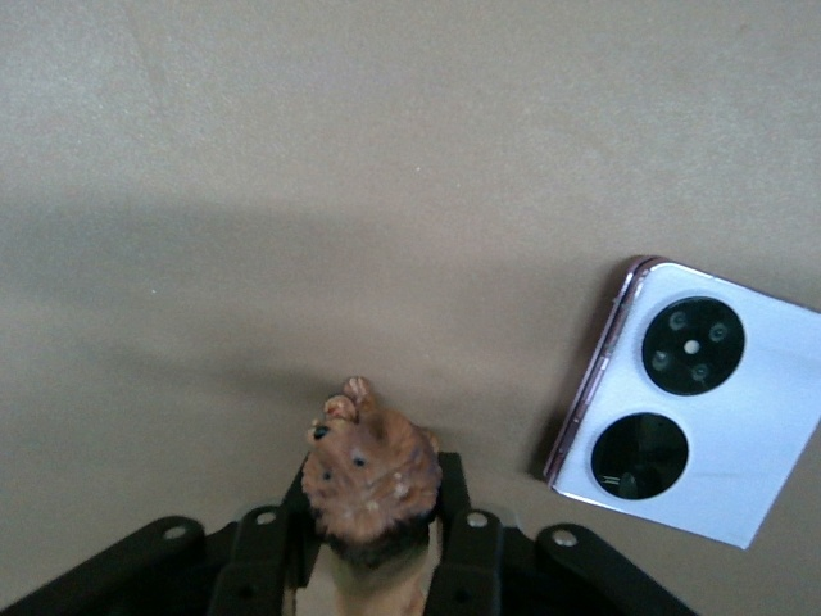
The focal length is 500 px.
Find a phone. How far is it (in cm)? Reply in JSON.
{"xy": [690, 422], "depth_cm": 15.8}
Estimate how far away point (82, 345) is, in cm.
17.2
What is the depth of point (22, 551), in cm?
19.1
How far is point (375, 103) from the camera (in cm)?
15.2
